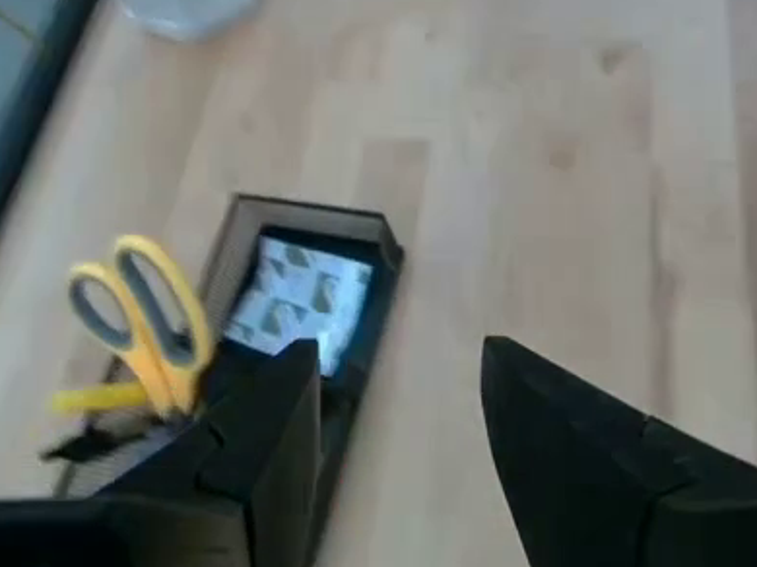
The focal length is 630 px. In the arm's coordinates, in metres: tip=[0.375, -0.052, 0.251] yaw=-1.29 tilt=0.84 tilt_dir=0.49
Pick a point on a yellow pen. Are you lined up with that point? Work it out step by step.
Yellow pen: pixel (99, 400)
Where the gripper would land if lowered vertically: (471, 500)
Error right in the image ≈ -0.169 m
Error up in the image ≈ 0.041 m
Image right, in the arm's axes = (cos(yaw), sin(yaw)) = (cos(-1.29), sin(-1.29)) = (0.277, -0.961)
Image up, in the arm's axes = (-sin(yaw), cos(yaw)) = (0.961, 0.277)
Move = error right × image right + error up × image up = -0.169 × (0.277, -0.961) + 0.041 × (0.961, 0.277) = (-0.007, 0.174) m
Goal = tip + move = (0.375, -0.052) + (-0.007, 0.174) = (0.368, 0.122) m
Distance to move = √((-0.007)² + 0.174²) = 0.174 m
Lined up (within 0.02 m)? 0.174 ≥ 0.02, so no
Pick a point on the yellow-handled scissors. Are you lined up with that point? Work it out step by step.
Yellow-handled scissors: pixel (142, 309)
Where the gripper would land if lowered vertically: (471, 500)
Error right in the image ≈ -0.138 m
Error up in the image ≈ 0.075 m
Image right, in the arm's axes = (cos(yaw), sin(yaw)) = (cos(-1.29), sin(-1.29)) = (0.277, -0.961)
Image up, in the arm's axes = (-sin(yaw), cos(yaw)) = (0.961, 0.277)
Move = error right × image right + error up × image up = -0.138 × (0.277, -0.961) + 0.075 × (0.961, 0.277) = (0.034, 0.153) m
Goal = tip + move = (0.375, -0.052) + (0.034, 0.153) = (0.409, 0.101) m
Distance to move = √(0.034² + 0.153²) = 0.157 m
Lined up (within 0.02 m)? 0.157 ≥ 0.02, so no
